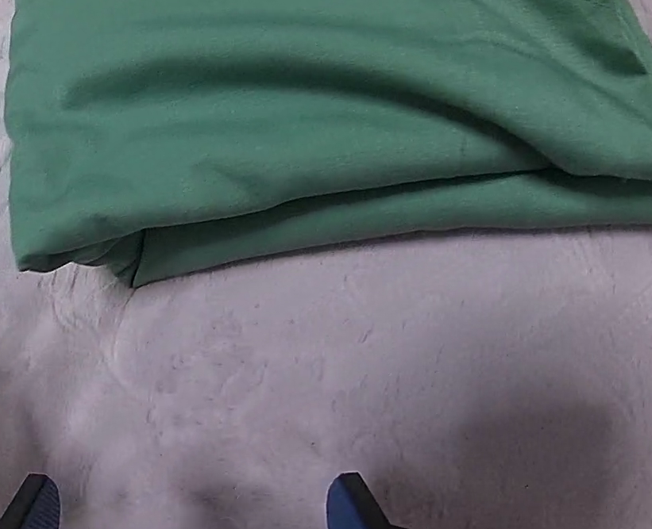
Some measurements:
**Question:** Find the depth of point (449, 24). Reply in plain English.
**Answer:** Looks like 13.3 cm.

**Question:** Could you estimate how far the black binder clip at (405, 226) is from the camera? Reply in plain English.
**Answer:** I can't spot any black binder clip.

